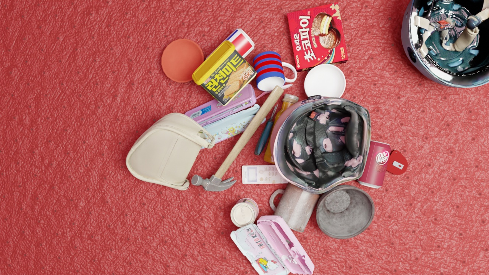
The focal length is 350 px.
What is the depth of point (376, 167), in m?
0.860
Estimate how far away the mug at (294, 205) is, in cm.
91.5
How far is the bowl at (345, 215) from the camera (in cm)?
88.8
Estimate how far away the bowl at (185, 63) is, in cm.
98.2
